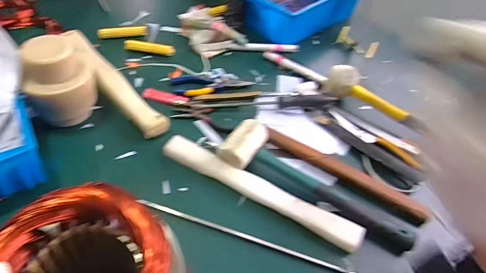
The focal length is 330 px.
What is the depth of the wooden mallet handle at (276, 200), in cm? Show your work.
Edge pixels: (165, 143), (361, 243)
Actual size ≈ 31.6 cm
Apparent size = √((361 − 165)² + (243 − 143)²) = 220 px
Depth = focal length × actual size / apparent size = 330 × 31.6 / 220 = 47.4 cm
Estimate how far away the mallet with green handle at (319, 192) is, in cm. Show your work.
Edge pixels: (227, 136), (415, 234)
Actual size ≈ 30.1 cm
Apparent size = √((415 − 227)² + (234 − 136)²) = 212 px
Depth = focal length × actual size / apparent size = 330 × 30.1 / 212 = 46.9 cm
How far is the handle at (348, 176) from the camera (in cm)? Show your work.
Edge pixels: (267, 131), (428, 217)
Actual size ≈ 27.6 cm
Apparent size = √((428 − 267)² + (217 − 131)²) = 183 px
Depth = focal length × actual size / apparent size = 330 × 27.6 / 183 = 49.8 cm
